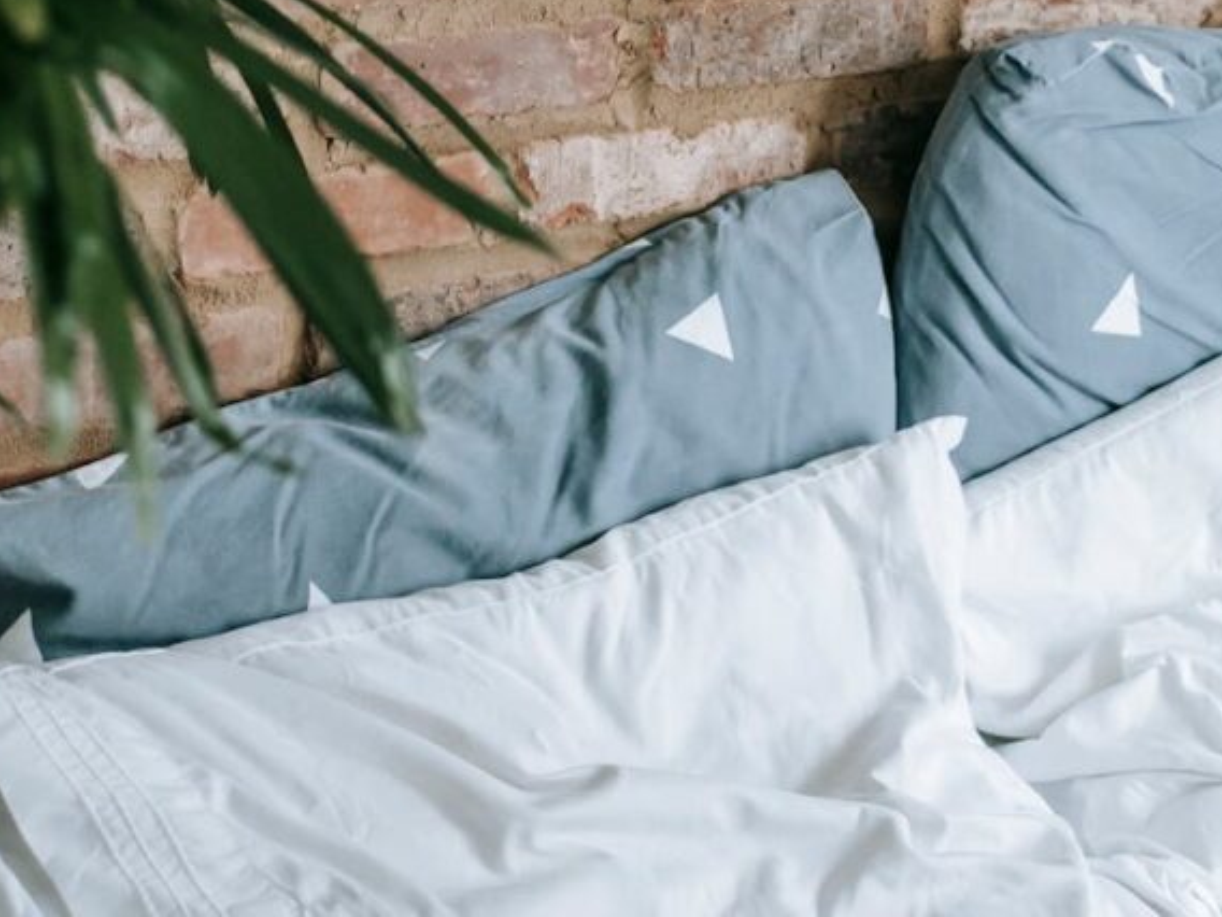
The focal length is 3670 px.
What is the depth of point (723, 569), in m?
2.38
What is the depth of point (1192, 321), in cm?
260.7
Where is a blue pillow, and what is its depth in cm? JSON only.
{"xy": [467, 483], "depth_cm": 238.2}
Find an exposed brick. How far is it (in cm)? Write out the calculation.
Position in the image: (356, 207)
Opposite edges: (179, 246), (493, 192)
Apparent size = √((493 - 179)² + (246 - 192)²) = 319 px
True size ≈ 21.3 cm
Distance from the camera = focal length × true size / apparent size = 3670 × 21.3 / 319 = 245.1 cm
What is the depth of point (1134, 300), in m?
2.58
